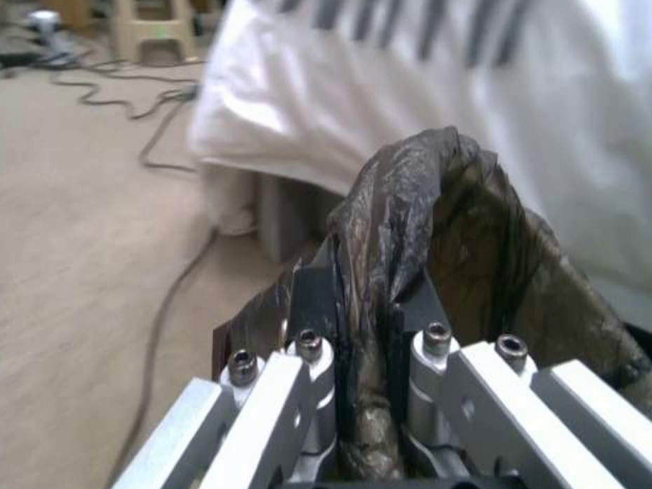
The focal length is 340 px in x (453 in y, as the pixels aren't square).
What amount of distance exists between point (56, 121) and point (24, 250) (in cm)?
62.2

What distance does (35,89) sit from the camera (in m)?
1.333

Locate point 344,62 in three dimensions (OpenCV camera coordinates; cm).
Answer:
(2.6, -18.8, 47.3)

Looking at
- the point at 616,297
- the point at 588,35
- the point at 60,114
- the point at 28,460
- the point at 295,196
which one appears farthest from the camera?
the point at 60,114

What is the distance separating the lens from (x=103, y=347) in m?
0.571

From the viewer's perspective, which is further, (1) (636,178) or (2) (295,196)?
(2) (295,196)

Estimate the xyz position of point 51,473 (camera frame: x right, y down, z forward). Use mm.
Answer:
(-356, 222, 435)

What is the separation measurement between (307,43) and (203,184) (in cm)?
34.9

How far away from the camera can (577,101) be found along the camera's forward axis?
0.329m

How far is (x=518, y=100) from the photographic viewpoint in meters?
0.356

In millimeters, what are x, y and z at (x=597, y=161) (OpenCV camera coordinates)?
(265, -61, 334)

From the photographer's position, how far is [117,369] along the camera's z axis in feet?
1.789

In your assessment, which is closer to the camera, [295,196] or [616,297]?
[616,297]

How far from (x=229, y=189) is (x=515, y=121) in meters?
0.553

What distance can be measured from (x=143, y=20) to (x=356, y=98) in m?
1.669

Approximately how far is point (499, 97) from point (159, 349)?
574 mm

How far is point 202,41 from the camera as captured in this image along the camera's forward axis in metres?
2.046

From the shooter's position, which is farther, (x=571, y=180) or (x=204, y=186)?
(x=204, y=186)

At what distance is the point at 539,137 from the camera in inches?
13.80

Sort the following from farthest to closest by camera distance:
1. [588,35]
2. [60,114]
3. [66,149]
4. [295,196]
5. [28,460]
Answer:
[60,114] → [66,149] → [295,196] → [28,460] → [588,35]

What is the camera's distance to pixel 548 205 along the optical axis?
366mm

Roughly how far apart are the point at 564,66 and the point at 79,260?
0.854 meters

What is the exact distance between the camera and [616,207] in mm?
340
